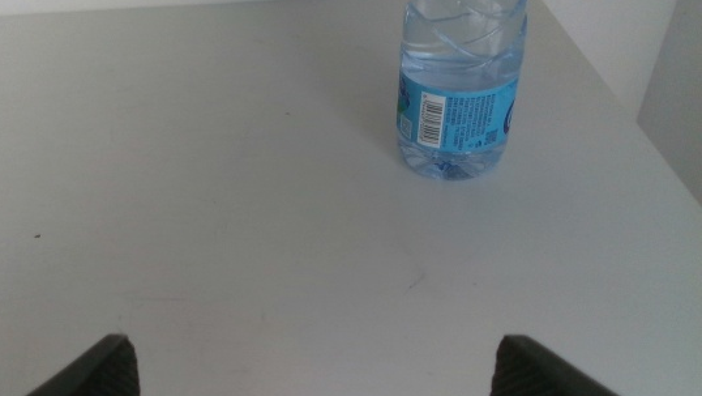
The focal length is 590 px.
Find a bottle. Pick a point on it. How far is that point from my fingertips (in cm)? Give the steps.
Where the fingertips would meet: pixel (312, 379), depth ≈ 11.9 cm
Bottle: pixel (465, 21), depth ≈ 29.6 cm
Ahead = object depth - fingertip depth = 29.6 - 11.9 = 17.7 cm
Right of the fingertips ≈ 8.8 cm
Down from the fingertips ≈ -13.1 cm
Distance = √(ahead² + right² + down²) = √(17.7² + 8.8² + (-13.1)²) = 23.7 cm
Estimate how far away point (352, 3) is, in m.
0.58
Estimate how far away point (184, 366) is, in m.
0.26
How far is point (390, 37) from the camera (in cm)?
51.0
